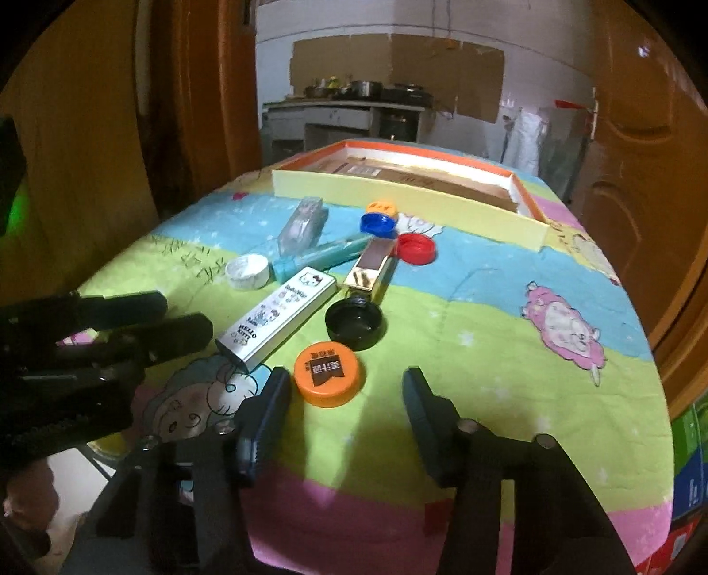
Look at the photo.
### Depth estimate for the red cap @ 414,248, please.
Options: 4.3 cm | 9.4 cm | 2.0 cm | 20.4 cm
20.4 cm

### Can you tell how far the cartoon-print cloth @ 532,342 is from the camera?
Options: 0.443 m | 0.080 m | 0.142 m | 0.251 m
0.142 m

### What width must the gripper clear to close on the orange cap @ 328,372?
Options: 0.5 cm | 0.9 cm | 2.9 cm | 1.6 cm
2.9 cm

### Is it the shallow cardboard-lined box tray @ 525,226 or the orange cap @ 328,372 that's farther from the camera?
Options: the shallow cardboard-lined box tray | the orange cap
the shallow cardboard-lined box tray

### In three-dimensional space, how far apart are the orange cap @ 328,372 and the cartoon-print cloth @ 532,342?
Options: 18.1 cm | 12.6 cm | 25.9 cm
12.6 cm

